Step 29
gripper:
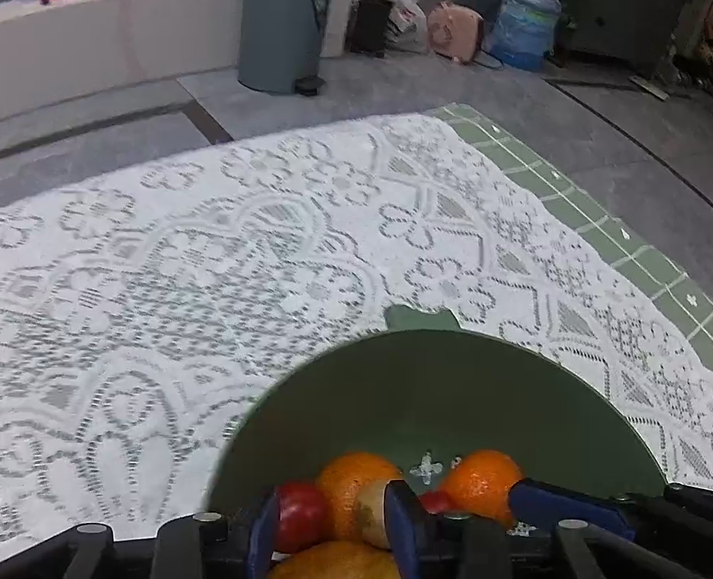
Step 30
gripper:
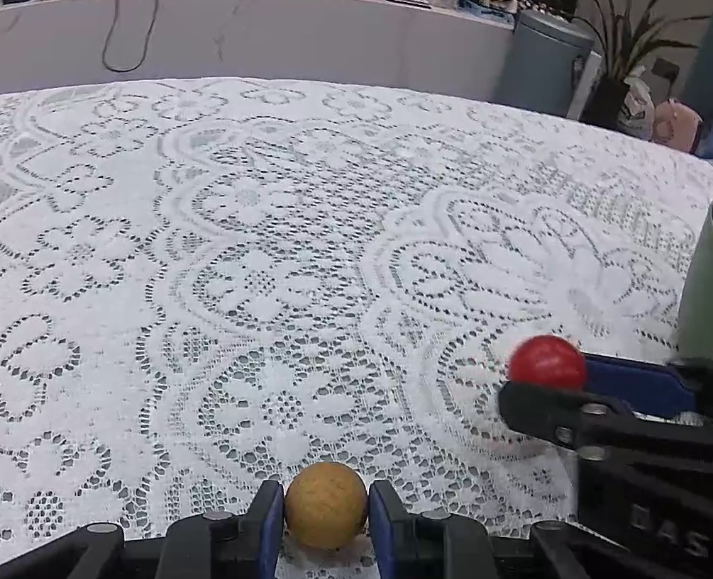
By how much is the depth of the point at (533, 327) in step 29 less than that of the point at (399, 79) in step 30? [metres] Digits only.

1.304

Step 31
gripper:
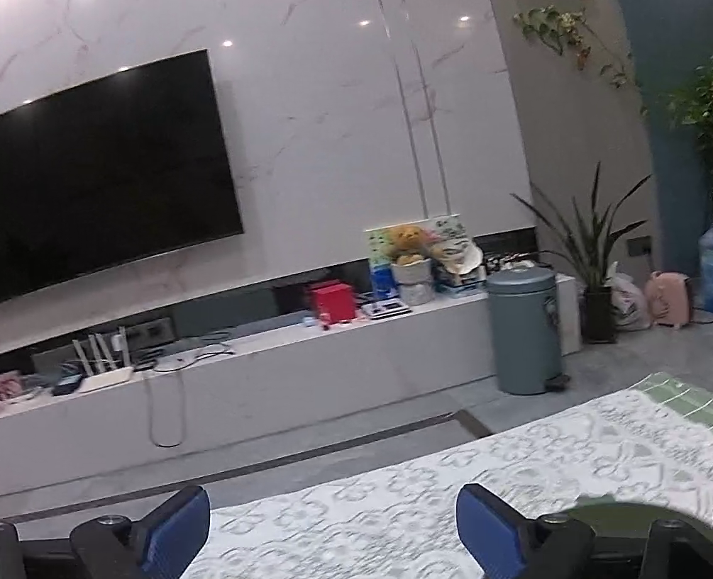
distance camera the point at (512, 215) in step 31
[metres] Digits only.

2.195

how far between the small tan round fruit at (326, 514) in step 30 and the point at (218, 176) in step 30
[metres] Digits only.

0.238

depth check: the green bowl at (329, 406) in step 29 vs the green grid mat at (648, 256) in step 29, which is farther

green grid mat

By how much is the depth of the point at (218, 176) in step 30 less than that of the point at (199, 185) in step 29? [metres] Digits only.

0.099

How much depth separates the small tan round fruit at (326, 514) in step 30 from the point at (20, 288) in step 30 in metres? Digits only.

0.084

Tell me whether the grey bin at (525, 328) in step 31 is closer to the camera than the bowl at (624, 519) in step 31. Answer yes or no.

No.

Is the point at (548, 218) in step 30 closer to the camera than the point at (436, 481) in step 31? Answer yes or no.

Yes.

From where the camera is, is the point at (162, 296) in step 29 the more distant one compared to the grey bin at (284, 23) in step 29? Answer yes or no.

No.

